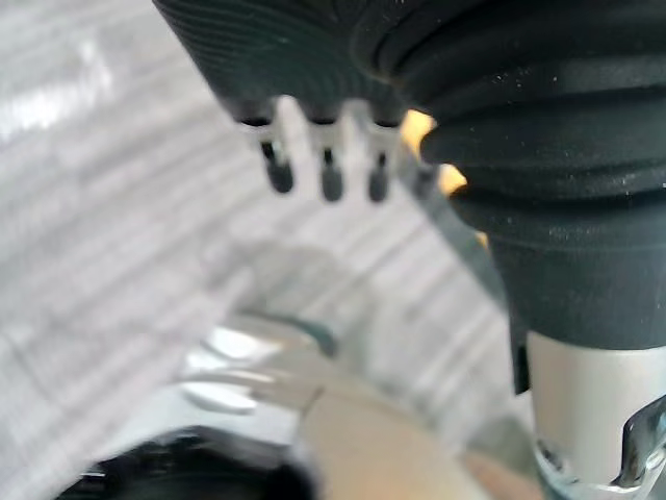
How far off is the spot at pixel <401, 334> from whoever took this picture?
0.620 metres

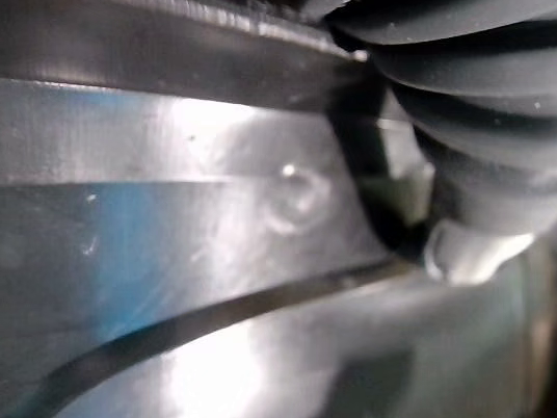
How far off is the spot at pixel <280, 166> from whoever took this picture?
0.096 metres

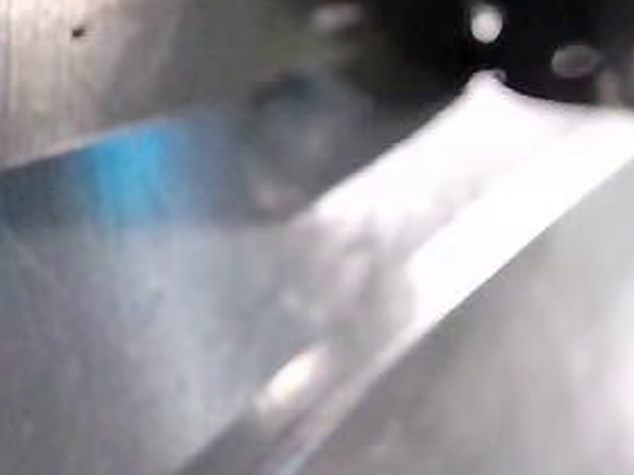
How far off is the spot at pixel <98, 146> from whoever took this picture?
0.071 metres

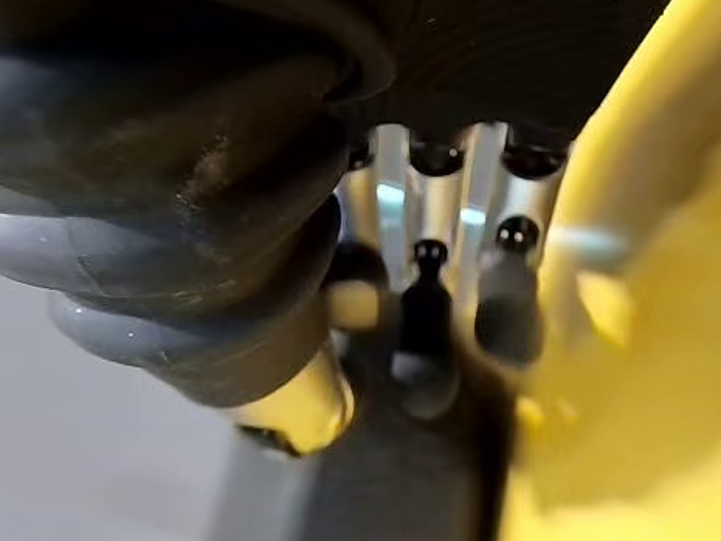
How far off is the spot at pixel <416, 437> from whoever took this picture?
0.127 metres

